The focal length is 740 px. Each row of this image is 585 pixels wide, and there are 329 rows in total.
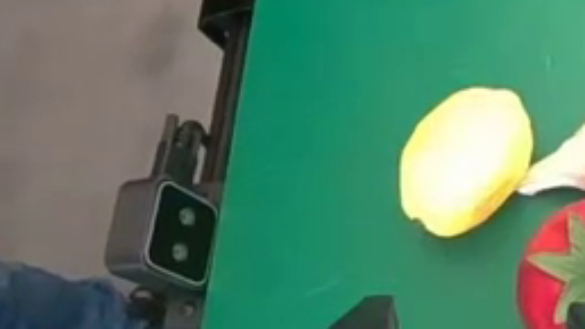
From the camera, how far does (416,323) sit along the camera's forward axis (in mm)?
316

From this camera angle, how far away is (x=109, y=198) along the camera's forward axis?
1605 millimetres

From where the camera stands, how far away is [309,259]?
35.5cm

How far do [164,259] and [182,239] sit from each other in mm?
15

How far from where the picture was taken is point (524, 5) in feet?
1.172

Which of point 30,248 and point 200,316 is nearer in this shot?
point 200,316

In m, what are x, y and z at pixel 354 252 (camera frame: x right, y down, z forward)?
(0.030, 0.042, 0.345)

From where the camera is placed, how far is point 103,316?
1.276 m

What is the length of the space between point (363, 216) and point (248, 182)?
0.071 metres

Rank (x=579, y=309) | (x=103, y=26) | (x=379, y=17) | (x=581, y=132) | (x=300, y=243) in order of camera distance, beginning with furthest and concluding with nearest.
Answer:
(x=103, y=26), (x=379, y=17), (x=300, y=243), (x=581, y=132), (x=579, y=309)

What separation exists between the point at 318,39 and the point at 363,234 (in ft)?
0.395

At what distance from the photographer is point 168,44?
1.721m

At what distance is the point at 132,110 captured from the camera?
5.523ft

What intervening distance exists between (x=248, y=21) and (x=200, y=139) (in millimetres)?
85

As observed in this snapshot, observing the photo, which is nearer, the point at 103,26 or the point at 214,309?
the point at 214,309

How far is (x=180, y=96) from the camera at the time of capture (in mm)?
1633

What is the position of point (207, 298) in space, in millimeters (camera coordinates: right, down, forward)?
(-41, 67, 374)

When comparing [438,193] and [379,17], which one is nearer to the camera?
[438,193]

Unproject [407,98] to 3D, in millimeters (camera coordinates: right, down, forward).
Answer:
(58, -33, 367)

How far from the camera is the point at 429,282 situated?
0.321m

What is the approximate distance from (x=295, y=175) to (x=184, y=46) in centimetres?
136.0

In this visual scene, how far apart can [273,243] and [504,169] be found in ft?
0.415

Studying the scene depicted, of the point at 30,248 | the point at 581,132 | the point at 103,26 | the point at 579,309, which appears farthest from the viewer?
the point at 103,26
